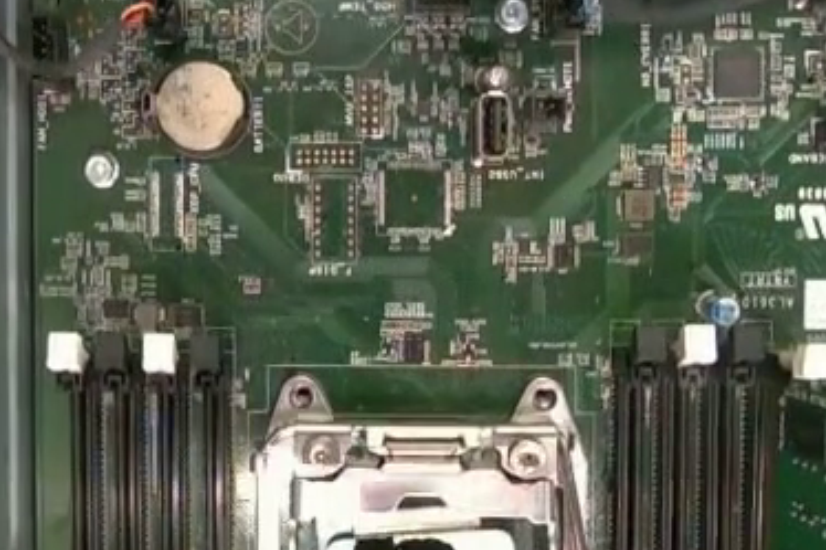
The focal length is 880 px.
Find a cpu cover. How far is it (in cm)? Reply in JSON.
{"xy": [405, 456], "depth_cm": 19.7}
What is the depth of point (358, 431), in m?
0.20
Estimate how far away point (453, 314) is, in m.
0.20
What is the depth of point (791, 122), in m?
0.20
